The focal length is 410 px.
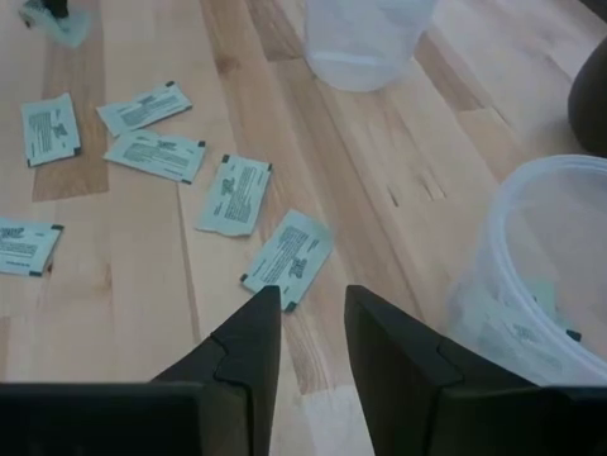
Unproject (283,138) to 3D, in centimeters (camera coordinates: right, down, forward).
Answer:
(-1.5, -6.5, 29.9)

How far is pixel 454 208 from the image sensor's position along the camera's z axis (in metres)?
0.282

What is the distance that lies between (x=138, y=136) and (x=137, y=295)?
4.80 inches

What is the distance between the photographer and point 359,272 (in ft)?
0.806

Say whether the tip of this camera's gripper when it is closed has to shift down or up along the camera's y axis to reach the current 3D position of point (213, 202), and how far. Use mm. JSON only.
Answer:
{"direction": "up", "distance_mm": 36}

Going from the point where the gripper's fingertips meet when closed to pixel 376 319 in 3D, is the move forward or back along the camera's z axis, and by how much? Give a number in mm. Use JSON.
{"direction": "back", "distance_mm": 26}

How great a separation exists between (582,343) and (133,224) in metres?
0.268

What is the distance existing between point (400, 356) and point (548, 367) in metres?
0.116

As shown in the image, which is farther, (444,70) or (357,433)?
(444,70)

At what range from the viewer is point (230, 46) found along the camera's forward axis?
35.3 cm

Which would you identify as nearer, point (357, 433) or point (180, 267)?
point (357, 433)

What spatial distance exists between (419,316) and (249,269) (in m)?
0.099

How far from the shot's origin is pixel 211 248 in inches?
9.54

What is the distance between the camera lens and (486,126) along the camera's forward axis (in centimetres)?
33.2

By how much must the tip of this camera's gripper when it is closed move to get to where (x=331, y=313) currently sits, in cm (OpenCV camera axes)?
(1.3, 2.8, 12.0)

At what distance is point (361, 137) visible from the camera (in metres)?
0.309

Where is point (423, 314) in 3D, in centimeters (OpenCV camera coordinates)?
(6.7, 4.9, 23.6)

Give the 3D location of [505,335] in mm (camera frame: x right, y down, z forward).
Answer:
(82, 44, 172)

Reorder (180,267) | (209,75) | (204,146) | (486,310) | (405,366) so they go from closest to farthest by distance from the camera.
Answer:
(405,366), (486,310), (180,267), (204,146), (209,75)

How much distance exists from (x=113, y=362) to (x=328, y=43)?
25.5 centimetres

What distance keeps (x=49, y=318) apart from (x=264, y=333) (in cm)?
18.5

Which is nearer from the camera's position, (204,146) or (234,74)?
(204,146)

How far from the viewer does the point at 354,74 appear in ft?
1.050

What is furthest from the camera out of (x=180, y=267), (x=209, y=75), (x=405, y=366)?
(x=209, y=75)

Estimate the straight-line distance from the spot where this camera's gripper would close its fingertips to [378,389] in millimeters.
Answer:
32

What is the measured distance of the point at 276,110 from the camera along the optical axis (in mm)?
315

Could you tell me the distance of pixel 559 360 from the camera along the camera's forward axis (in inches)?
5.82
